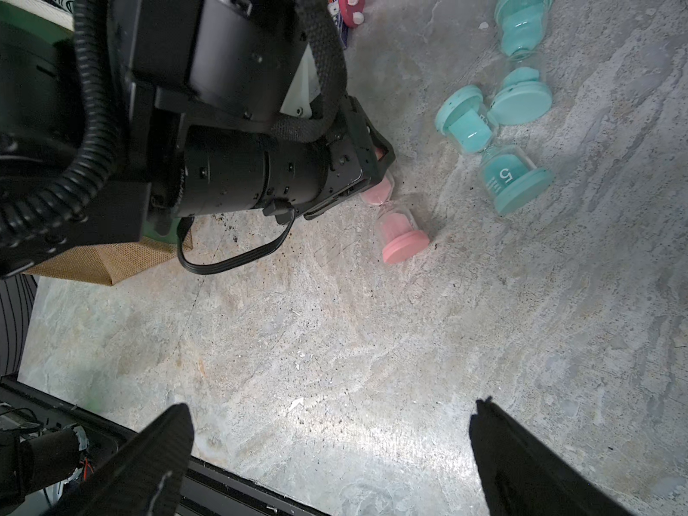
Estimate the distance that separates point column 403, row 196 and point column 411, row 86. (in inches)
4.6
Which is at less depth: point column 92, row 84 or point column 403, row 196?
point column 92, row 84
Depth of point column 411, row 86 from the viewer (inches)?
12.6
What is the true 3D distance from point column 648, row 127 to point column 311, row 232 (inches)?
11.8
Between point column 136, row 459 and point column 20, row 122, what's the distance (inches)?
4.1
I'm trying to figure out if point column 20, row 122 or point column 311, row 232 is closer to the camera. Which?
point column 20, row 122
At what distance from the camera does point column 648, row 127 appear (inches)?
9.6
Say the depth of point column 136, row 459. (in inches)
2.8
